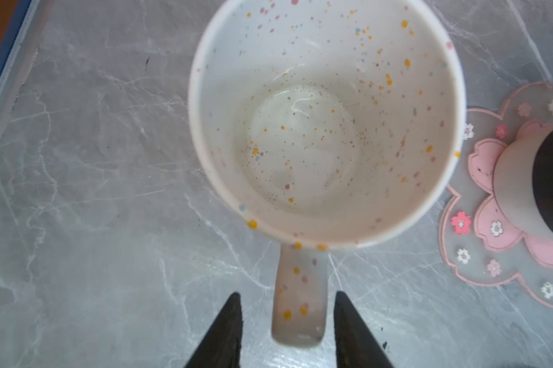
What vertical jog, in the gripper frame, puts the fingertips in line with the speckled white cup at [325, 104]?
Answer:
4.6 centimeters up
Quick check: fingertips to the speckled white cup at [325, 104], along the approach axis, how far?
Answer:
11.5 centimeters
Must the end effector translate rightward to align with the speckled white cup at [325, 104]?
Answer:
Yep
